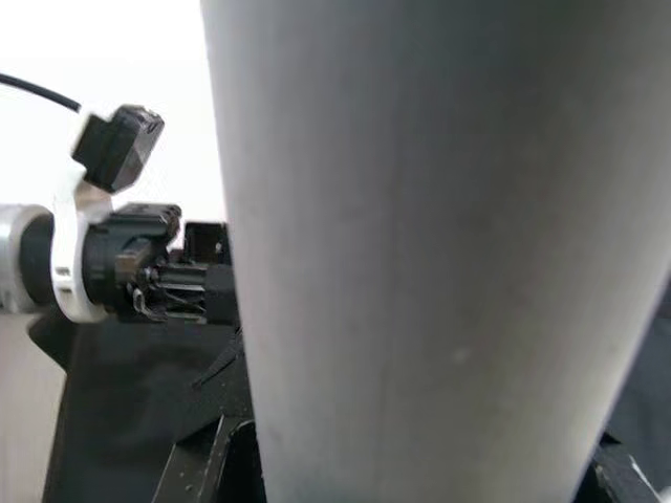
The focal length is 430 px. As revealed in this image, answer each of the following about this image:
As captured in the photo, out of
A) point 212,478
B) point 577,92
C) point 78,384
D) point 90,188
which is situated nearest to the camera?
point 577,92

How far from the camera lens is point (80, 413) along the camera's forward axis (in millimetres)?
287

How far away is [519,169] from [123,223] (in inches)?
8.42

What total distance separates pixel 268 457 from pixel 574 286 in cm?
4.8

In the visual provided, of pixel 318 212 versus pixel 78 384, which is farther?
pixel 78 384

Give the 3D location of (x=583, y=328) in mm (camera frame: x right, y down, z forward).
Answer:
(27, 9, 46)

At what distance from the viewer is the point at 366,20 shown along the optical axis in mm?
35

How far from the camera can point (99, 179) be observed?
0.20 metres

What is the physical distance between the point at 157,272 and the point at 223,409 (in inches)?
6.50

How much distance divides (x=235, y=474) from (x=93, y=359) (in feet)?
1.05

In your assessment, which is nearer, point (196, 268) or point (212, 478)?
point (212, 478)

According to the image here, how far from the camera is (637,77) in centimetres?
3.5

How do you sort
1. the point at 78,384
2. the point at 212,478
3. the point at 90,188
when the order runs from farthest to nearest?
the point at 78,384, the point at 90,188, the point at 212,478

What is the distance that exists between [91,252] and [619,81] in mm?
219

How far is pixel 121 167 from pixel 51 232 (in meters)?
0.05

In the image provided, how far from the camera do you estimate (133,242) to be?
0.21 m

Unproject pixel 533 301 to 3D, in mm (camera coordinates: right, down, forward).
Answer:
(20, 5, 44)

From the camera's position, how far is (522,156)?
3.7 centimetres

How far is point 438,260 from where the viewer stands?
0.139 ft

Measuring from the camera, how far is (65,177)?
0.630 feet

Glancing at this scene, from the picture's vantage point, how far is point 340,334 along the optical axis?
0.162ft

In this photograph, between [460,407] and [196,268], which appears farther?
[196,268]

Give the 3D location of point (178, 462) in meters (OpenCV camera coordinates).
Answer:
(-0.023, 0.031, 0.061)
